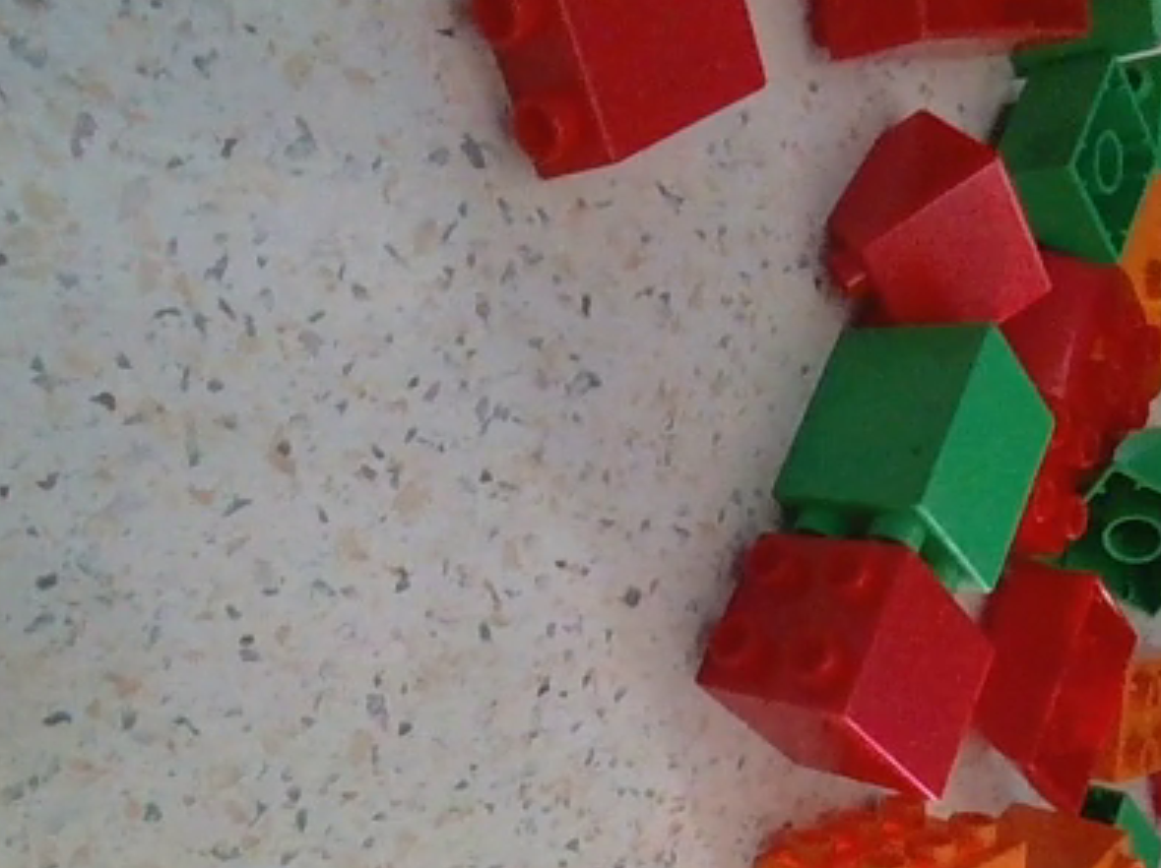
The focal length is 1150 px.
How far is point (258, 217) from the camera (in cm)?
14.1
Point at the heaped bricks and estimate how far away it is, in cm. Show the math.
Pixel: (935, 447)
Opposite edges: (815, 391), (1032, 479)
Span in the image = sqrt((1032 - 815)^2 + (479 - 391)^2) = 234 px
Actual span ≈ 4.3 cm
Depth = focal length * actual span / span in the image = 1150 * 4.3 / 234 = 21.1 cm
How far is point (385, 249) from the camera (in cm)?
15.4
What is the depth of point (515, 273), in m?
0.17
